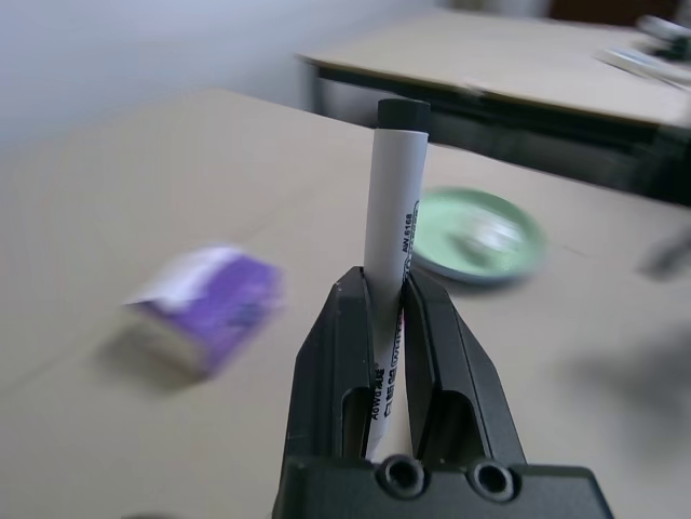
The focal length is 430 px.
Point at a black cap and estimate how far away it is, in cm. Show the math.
Pixel: (400, 114)
Edges: (378, 112), (430, 117)
Span in pixels = √((430 − 378)² + (117 − 112)²) = 52 px
Real span ≈ 1.3 cm
Depth = focal length × real span / span in pixels = 430 × 1.3 / 52 = 10.8 cm
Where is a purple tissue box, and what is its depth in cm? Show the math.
Pixel: (214, 296)
Edges: (157, 353), (250, 258)
Span in pixels = √((250 − 157)² + (353 − 258)²) = 133 px
Real span ≈ 13.8 cm
Depth = focal length × real span / span in pixels = 430 × 13.8 / 133 = 44.6 cm
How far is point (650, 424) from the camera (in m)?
0.39
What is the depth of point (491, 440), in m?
0.07
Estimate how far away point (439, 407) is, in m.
0.08
